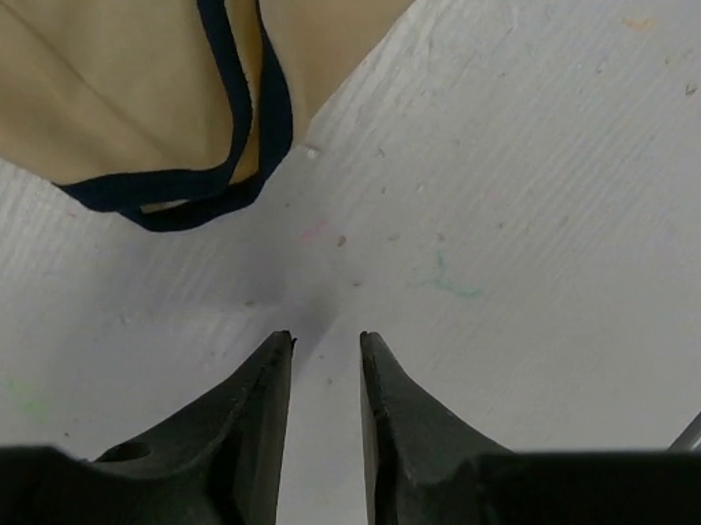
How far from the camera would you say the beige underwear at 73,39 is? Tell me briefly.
The depth is 4.9 inches.

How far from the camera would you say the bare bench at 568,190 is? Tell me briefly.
The depth is 6.8 inches.

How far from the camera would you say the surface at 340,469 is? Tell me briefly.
The depth is 7.7 inches.

